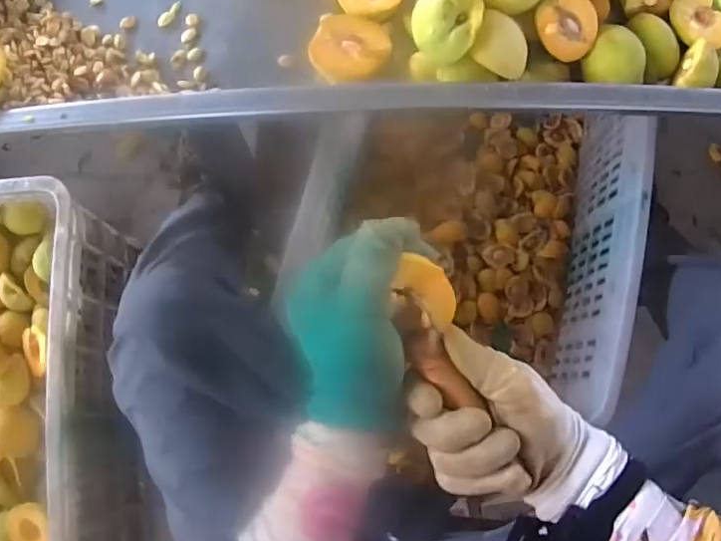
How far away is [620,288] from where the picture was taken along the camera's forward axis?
0.61 metres

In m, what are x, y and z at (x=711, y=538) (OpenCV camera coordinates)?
(0.218, 0.169, 0.308)

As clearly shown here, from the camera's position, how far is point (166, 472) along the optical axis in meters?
0.44

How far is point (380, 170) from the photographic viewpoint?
894 mm

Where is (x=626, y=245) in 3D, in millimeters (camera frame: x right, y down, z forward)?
(290, -22, 621)

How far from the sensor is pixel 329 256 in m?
0.34

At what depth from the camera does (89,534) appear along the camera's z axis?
63.5 centimetres

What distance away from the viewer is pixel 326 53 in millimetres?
460

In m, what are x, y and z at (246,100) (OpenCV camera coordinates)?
(-0.087, -0.129, 0.449)

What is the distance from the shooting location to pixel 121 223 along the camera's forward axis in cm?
91.5

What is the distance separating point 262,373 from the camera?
1.567 ft

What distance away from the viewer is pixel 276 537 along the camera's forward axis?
334 mm
